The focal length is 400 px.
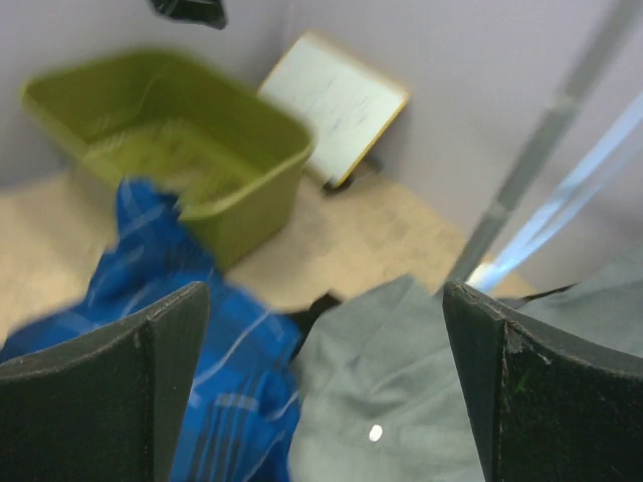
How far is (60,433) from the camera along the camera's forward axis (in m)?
0.068

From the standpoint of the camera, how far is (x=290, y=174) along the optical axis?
0.549m

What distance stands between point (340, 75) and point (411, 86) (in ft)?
0.482

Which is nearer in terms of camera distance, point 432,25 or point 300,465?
point 300,465

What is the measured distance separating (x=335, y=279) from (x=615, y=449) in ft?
1.838

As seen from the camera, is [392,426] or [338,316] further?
[338,316]

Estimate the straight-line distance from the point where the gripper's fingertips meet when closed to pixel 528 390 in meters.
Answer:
0.080

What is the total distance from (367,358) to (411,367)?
6.1 cm

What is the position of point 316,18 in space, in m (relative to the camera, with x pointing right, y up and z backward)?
(-0.022, 0.454, -0.780)

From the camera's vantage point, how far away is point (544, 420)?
3.17 inches

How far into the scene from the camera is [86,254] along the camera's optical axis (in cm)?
57.4

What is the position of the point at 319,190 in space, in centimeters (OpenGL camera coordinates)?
(-1.6, 10.7, -75.5)

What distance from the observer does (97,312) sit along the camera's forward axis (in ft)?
1.301

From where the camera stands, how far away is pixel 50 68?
1.950ft

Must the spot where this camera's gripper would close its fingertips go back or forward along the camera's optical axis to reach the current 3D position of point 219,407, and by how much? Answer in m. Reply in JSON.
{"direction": "forward", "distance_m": 0.195}

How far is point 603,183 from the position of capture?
1.818 ft

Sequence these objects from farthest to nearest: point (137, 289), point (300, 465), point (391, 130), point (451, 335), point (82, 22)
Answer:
point (391, 130), point (82, 22), point (137, 289), point (300, 465), point (451, 335)

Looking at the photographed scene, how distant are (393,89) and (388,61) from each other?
0.169 ft

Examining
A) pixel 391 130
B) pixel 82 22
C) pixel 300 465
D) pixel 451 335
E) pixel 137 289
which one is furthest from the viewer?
pixel 391 130

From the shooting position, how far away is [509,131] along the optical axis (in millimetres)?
614

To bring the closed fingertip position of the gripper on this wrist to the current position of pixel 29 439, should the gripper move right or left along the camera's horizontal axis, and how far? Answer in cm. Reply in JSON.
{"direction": "left", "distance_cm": 4.7}

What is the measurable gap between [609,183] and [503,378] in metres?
0.583

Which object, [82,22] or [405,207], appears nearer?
[82,22]

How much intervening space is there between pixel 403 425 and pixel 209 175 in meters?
0.515

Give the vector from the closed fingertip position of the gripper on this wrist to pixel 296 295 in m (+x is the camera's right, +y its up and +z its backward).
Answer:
(-0.046, -0.058, -0.441)

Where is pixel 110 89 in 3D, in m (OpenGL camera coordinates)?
(-0.367, 0.263, -0.656)

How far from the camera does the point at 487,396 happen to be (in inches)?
4.31
